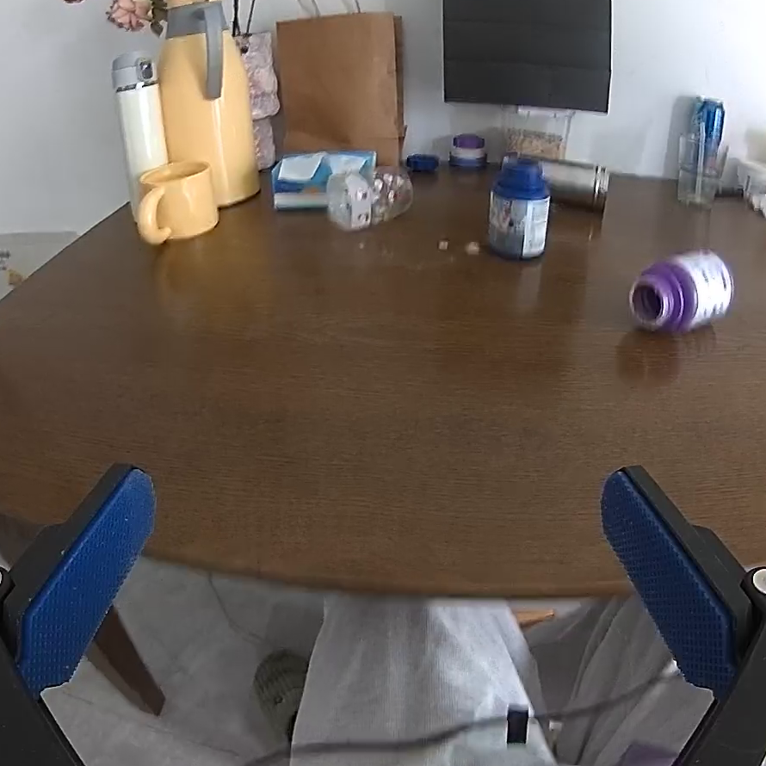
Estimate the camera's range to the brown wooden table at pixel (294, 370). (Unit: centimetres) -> approximately 37.7 centimeters
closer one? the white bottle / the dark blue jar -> the dark blue jar
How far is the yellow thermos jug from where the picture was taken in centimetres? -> approximately 62.9 centimeters
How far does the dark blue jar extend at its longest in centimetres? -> approximately 10.3 centimeters
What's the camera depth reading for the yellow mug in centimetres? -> approximately 58.2 centimeters
